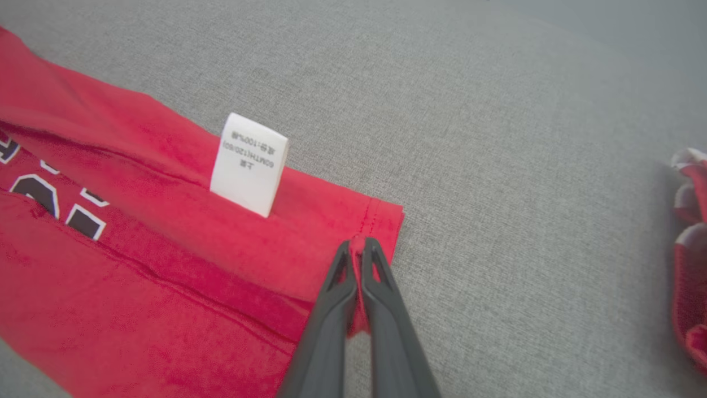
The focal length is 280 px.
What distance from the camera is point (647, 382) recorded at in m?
0.121

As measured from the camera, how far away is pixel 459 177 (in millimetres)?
162

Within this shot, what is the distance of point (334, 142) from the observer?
168mm

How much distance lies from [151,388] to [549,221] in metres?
0.204

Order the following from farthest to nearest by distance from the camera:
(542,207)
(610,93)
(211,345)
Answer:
(610,93) → (542,207) → (211,345)

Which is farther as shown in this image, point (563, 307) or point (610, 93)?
point (610, 93)

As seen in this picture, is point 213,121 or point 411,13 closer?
point 213,121

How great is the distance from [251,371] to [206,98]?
16.3cm

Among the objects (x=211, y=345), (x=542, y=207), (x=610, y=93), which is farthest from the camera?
(x=610, y=93)

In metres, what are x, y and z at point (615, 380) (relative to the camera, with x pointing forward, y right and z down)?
(0.122, 0.122, 0.084)

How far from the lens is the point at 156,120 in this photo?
15.4cm

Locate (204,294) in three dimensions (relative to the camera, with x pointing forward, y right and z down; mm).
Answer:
(122, -66, 42)

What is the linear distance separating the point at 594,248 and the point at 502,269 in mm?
57

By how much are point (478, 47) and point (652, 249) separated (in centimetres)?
18.5

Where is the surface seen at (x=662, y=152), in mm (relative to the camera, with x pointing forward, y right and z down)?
(187, 219, -33)

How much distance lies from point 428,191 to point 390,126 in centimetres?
5.0

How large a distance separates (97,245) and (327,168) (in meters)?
0.119

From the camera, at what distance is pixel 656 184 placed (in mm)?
172

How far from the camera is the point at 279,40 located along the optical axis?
21.3 centimetres

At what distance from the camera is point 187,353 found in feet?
0.361

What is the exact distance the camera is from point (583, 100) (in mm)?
205

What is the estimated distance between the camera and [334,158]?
0.536 ft
